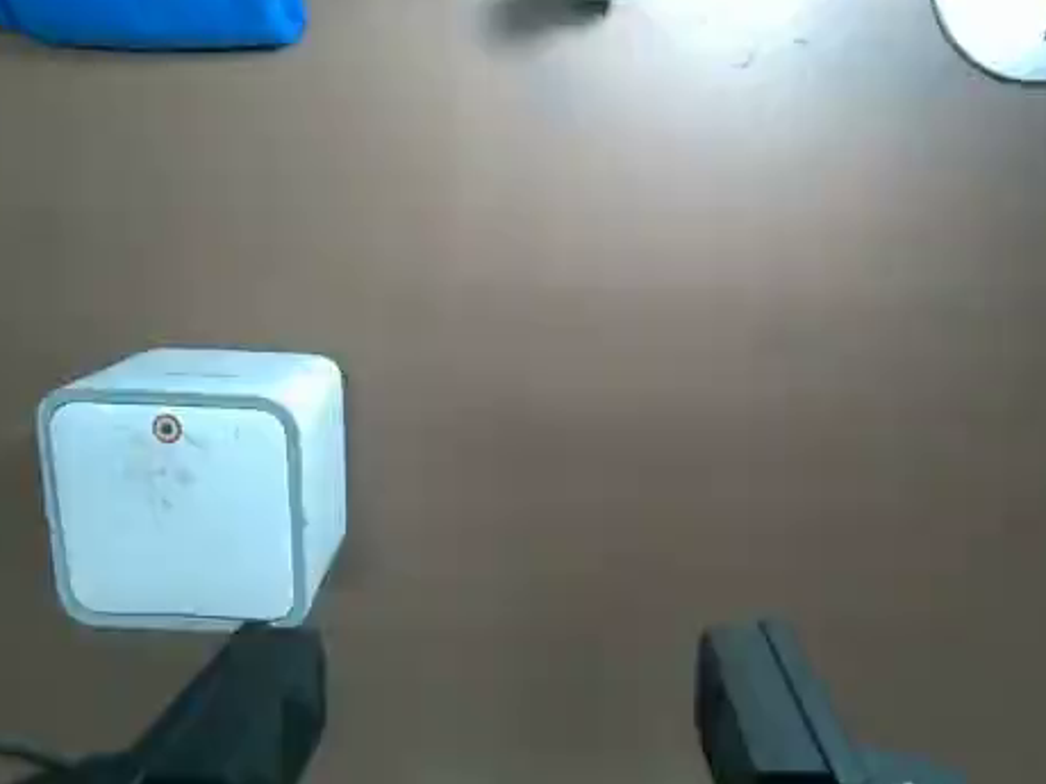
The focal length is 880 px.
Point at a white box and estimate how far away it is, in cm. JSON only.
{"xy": [189, 460], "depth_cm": 48.9}
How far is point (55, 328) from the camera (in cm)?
59.5
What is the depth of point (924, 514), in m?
0.63
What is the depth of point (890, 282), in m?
0.58
